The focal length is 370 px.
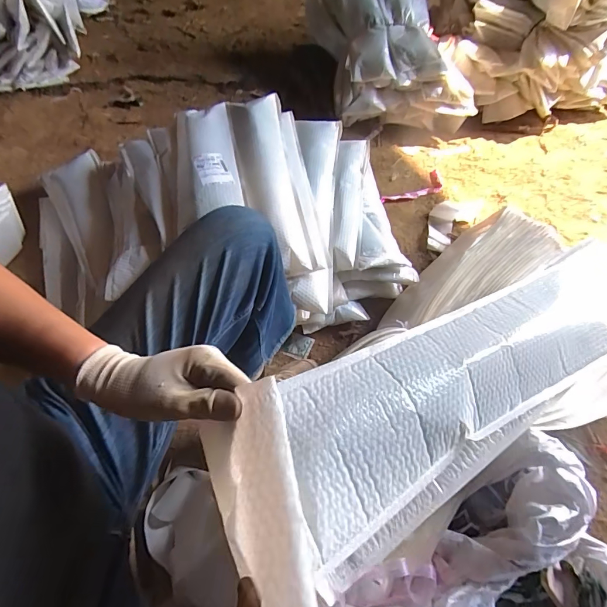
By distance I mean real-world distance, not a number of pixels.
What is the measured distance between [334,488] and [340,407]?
0.252 feet

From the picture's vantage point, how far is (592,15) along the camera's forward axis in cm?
109.9

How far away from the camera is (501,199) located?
3.883 feet

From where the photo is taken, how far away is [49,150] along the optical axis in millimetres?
1240

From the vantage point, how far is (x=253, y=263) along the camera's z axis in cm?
52.5

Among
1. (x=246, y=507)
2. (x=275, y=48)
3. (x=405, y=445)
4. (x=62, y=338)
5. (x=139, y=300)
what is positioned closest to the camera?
(x=246, y=507)

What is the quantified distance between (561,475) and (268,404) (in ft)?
1.721

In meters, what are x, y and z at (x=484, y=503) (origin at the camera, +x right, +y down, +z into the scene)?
(0.297, 0.324, 0.634)

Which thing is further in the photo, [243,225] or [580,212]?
[580,212]

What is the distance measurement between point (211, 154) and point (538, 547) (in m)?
0.950

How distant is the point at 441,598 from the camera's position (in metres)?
0.559

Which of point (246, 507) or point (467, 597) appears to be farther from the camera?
point (467, 597)

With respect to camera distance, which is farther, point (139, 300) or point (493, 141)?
point (493, 141)

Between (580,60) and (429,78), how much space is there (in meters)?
0.508

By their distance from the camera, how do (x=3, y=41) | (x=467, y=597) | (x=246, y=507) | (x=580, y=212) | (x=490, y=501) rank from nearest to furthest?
(x=246, y=507) → (x=467, y=597) → (x=490, y=501) → (x=580, y=212) → (x=3, y=41)

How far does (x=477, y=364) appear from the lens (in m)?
0.481

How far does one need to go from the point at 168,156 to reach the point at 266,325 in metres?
0.628

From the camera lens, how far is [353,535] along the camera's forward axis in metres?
0.380

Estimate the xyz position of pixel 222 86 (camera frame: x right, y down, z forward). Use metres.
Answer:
(-0.340, -0.911, 1.508)

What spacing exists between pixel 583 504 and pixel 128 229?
1003mm

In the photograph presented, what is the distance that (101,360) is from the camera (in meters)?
0.333

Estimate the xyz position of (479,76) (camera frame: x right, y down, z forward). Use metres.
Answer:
(0.659, -0.852, 1.314)

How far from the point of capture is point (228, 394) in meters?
0.304
